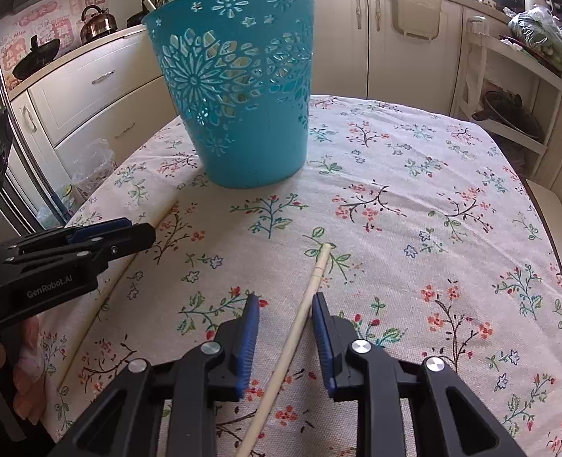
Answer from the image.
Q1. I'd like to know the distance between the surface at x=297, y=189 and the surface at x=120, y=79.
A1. 131 centimeters

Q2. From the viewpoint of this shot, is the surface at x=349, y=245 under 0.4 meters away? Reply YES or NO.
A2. YES

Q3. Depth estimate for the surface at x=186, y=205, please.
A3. 20 centimeters

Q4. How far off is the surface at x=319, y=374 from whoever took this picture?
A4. 10 centimeters

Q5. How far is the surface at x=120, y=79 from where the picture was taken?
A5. 87 centimeters

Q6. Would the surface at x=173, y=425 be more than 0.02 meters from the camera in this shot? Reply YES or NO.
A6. YES

